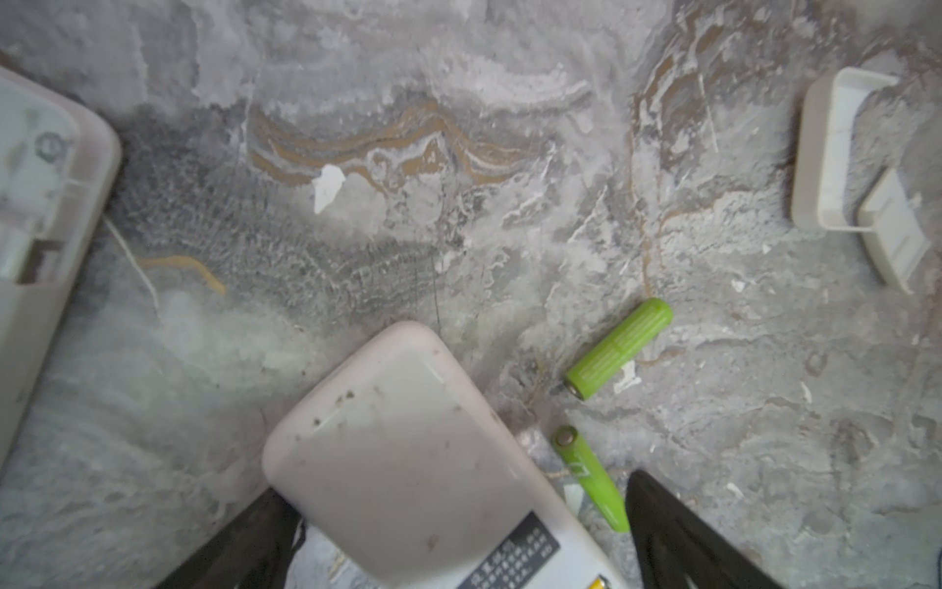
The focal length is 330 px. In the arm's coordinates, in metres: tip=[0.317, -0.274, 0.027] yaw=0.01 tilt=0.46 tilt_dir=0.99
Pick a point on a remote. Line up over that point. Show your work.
Remote: at (407, 459)
Going straight down, the gripper lands at: (458, 495)
Gap right in the image ≈ -0.015 m
Gap up in the image ≈ 0.014 m
Image right, in the arm's axes = (cos(yaw), sin(yaw)) = (cos(0.01), sin(0.01)) = (1.000, 0.010)
Image up, in the arm's axes = (-sin(yaw), cos(yaw)) = (-0.010, 1.000)
Move = gap right × image right + gap up × image up = -0.015 × (1.000, 0.010) + 0.014 × (-0.010, 1.000) = (-0.015, 0.014) m
New position = tip + move = (0.317, -0.274) + (-0.015, 0.014) = (0.302, -0.260) m
Length of the move = √((-0.015)² + 0.014²) = 0.021 m
Lined up to begin with (within 0.02 m)? 0.021 ≥ 0.02, so no
